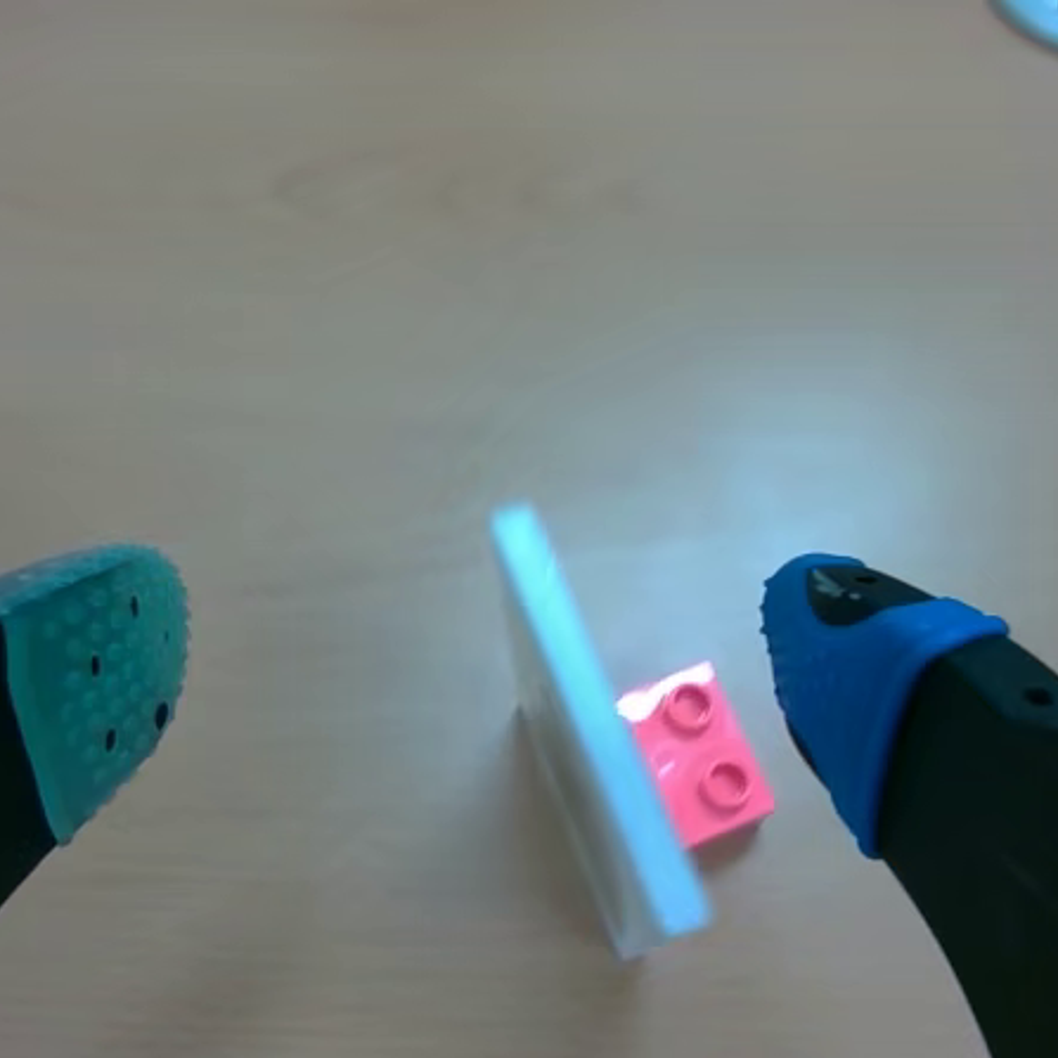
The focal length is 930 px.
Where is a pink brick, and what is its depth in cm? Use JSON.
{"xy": [706, 760], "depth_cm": 19.6}
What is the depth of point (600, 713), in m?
0.112
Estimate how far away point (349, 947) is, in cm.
19.3
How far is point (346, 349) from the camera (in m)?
0.256
